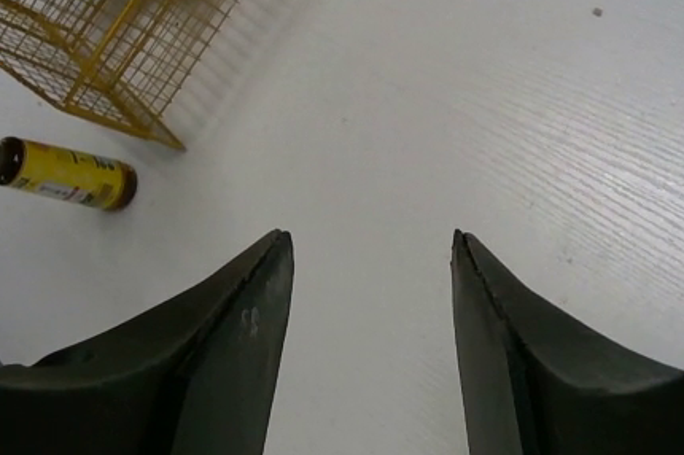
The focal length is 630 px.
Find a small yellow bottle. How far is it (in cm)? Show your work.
Location: (70, 175)
Opposite edges: (24, 190), (35, 142)
Size in the image = sqrt((35 - 24)^2 + (190 - 142)^2) = 49 px
Actual size: about 3.6 cm
Distance = focal length * actual size / size in the image = 630 * 3.6 / 49 = 46.3 cm
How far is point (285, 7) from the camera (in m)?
0.504
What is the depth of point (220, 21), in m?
0.530
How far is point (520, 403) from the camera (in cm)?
7.1
